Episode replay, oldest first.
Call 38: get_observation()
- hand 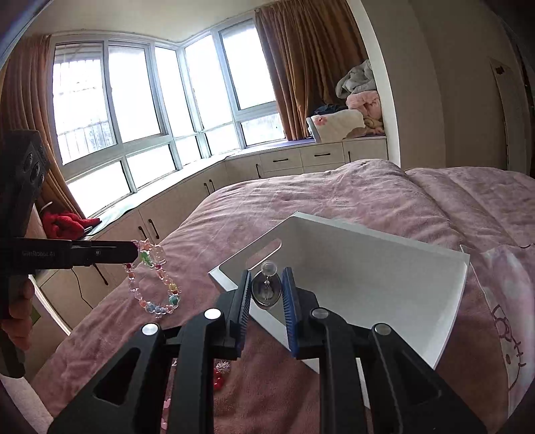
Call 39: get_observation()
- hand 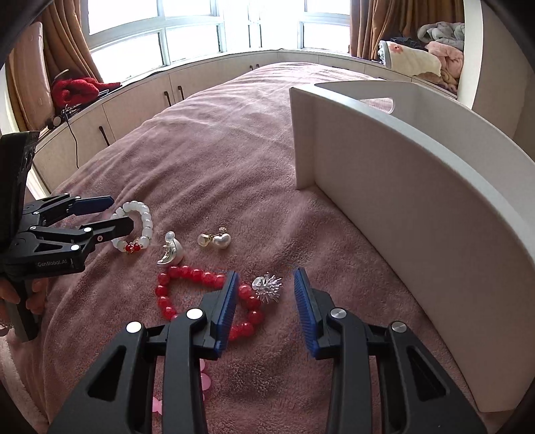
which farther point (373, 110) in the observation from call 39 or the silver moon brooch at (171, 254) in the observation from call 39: silver moon brooch at (171, 254) in the observation from call 39
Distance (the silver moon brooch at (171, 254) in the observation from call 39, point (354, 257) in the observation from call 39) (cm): 13.7
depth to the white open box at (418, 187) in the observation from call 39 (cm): 7.5
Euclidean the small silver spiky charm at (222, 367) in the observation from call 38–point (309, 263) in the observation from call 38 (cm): 23.9
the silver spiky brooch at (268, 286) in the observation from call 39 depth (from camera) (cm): 12.6
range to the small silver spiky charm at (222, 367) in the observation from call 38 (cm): 22.7
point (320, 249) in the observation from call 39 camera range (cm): 14.4
